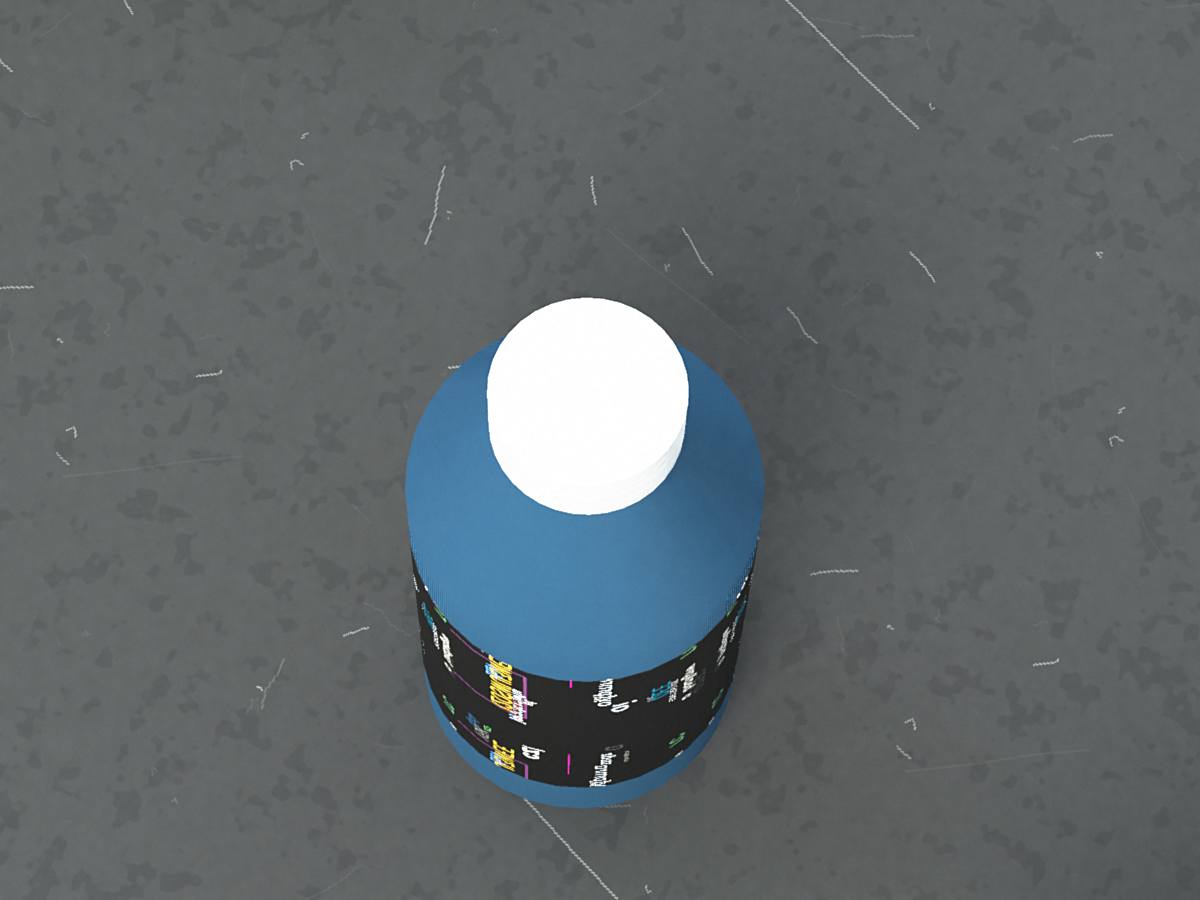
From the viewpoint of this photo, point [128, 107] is 68.8 centimetres away.
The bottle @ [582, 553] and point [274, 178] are 17.2 centimetres apart.
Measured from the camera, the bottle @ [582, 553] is 53.8 centimetres away.
